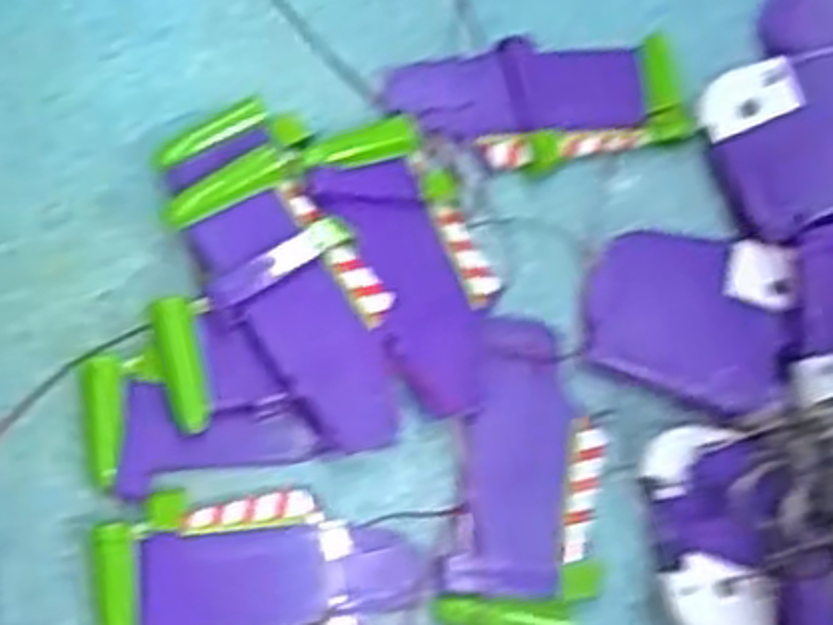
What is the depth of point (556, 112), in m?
0.388
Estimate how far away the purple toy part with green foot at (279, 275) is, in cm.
36.7
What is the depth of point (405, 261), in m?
0.366
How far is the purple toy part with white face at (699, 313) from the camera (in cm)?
36.8
